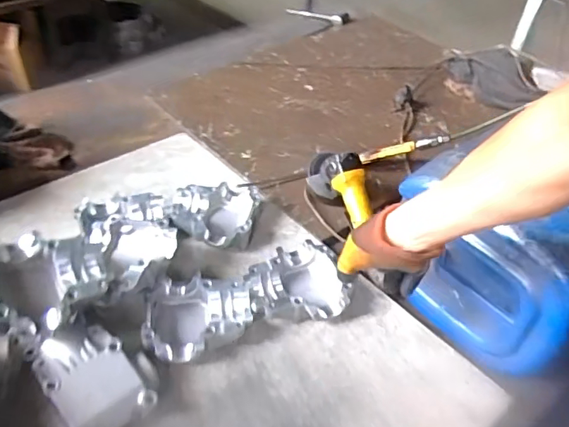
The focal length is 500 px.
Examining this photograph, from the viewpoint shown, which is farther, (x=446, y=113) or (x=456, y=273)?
(x=446, y=113)

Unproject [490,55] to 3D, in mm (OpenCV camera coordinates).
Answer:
(516, -396, 1276)

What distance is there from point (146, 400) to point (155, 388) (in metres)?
0.02

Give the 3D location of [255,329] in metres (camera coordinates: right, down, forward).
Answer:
(-0.041, 0.165, 0.711)

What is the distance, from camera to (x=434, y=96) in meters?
1.27

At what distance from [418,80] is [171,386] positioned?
3.280ft

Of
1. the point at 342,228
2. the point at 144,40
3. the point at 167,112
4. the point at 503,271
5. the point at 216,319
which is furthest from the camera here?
the point at 144,40

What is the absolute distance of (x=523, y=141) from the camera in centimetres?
37.4

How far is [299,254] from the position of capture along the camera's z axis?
79.6 cm

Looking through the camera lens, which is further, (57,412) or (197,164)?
(197,164)

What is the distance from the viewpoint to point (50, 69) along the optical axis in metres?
1.96

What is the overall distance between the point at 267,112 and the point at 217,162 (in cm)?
21.6

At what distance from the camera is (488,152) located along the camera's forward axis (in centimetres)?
41.0

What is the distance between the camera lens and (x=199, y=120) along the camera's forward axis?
1.10 metres

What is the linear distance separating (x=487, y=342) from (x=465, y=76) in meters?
0.81

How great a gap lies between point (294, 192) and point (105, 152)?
1.356 ft

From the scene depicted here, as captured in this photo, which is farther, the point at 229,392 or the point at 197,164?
the point at 197,164

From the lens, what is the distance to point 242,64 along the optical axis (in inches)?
50.17

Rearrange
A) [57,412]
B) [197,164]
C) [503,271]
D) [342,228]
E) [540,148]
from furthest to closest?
[197,164], [342,228], [503,271], [57,412], [540,148]

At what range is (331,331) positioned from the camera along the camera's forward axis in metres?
0.71

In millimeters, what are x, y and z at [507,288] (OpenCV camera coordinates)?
(277, 94, 630)

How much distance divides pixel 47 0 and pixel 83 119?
3.319 ft

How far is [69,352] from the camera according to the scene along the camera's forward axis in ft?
1.96
